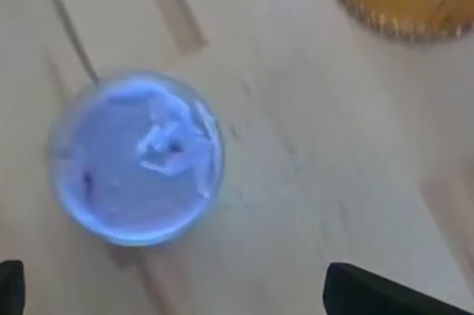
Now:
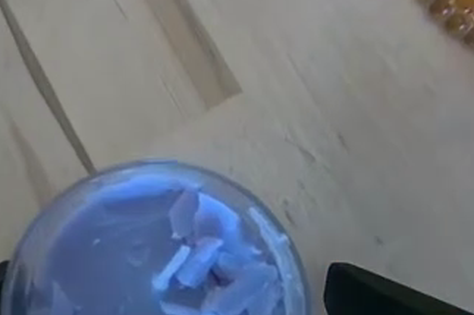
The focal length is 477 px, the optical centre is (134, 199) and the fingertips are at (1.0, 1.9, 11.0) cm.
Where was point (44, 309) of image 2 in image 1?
[69, 160]
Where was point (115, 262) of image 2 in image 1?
[113, 135]
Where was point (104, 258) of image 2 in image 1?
[107, 132]
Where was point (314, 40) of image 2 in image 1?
[261, 13]
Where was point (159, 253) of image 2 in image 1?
[141, 130]
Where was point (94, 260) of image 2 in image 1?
[100, 132]
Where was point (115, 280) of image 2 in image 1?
[113, 146]
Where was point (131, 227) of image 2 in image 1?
[124, 114]
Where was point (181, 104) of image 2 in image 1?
[164, 49]
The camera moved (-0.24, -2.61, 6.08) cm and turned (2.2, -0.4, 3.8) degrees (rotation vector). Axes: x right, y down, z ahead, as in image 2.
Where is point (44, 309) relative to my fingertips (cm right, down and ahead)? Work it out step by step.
In image 1: (69, 160)
Lens distortion: small
With the camera's turn undone = (69, 160) rotated by (-2.2, 0.4, -3.8) degrees = (71, 183)
Disparity in y = 183 - 309 = -126 px
Pixels from centre = 183 - 199 = -16 px
Depth = (focal length * move down - pixels from centre * move ahead) / disparity = (477 * (-2.61) - (-16) * 6.08) / (-126) = (-1244.97 - (-97.28)) / (-126) = -1147.69 / (-126) = 9.1 cm
Right of the camera = (x - centre x) * depth / focal length = (44 - 134) * 9.1 / 477 = -1.7 cm
Down from the camera = (y - centre y) * depth / focal length = (309 - 199) * 9.1 / 477 = 2.1 cm
Offset = (right, down, depth) - fingertips = (-1.7, 2.1, 9.1) - (1.0, 1.9, 11.0) = (-2.7, 0.2, -1.9) cm
Would the fingertips close on that exact spot? maybe
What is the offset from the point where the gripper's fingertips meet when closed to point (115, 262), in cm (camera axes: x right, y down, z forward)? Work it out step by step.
In image 1: (113, 135)
Lens distortion: small
With the camera's turn undone = (113, 135) rotated by (-2.2, 0.4, -3.8) degrees = (113, 155)
Disparity in y = 155 - 262 = -107 px
Pixels from centre = 155 - 199 = -44 px
Depth = (focal length * move down - pixels from centre * move ahead) / disparity = (477 * (-2.61) - (-44) * 6.08) / (-107) = (-1244.97 - (-267.52)) / (-107) = -977.45 / (-107) = 9.1 cm
Right of the camera = (x - centre x) * depth / focal length = (115 - 134) * 9.1 / 477 = -0.4 cm
Down from the camera = (y - centre y) * depth / focal length = (262 - 199) * 9.1 / 477 = 1.2 cm
Offset = (right, down, depth) - fingertips = (-0.4, 1.2, 9.1) - (1.0, 1.9, 11.0) = (-1.4, -0.7, -1.9) cm
Would the fingertips close on that exact spot? maybe
